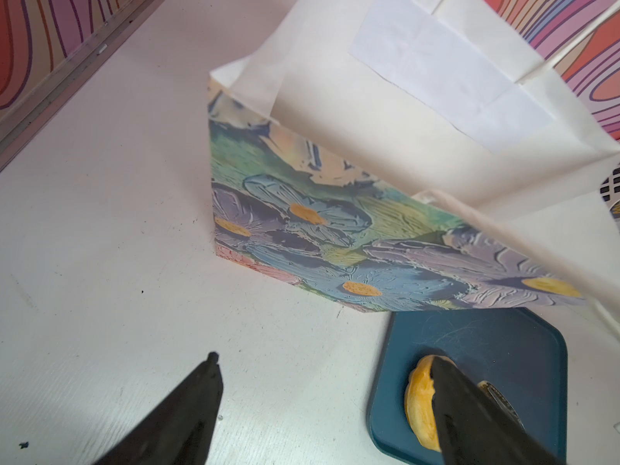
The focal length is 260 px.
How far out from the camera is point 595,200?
0.140 m

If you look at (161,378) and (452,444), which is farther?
(161,378)

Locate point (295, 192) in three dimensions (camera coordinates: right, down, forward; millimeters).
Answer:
(-6, -15, 105)

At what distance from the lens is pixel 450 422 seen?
80 millimetres

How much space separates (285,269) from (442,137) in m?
0.171

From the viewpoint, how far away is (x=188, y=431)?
79 millimetres

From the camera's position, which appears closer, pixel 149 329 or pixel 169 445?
pixel 169 445

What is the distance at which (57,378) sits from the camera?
0.814 ft

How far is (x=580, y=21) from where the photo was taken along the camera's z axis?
1.307ft

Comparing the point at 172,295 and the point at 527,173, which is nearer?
the point at 527,173

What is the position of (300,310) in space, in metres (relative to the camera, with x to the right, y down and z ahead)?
(-0.010, 0.092, 0.329)

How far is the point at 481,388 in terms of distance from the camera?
380 millimetres

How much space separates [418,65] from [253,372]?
12.25 inches

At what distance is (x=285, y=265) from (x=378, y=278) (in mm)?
88

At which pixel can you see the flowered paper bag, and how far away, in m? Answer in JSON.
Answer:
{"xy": [312, 226], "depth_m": 0.131}

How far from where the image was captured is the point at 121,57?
0.328 metres

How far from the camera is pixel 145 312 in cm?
27.9

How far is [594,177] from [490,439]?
0.554ft
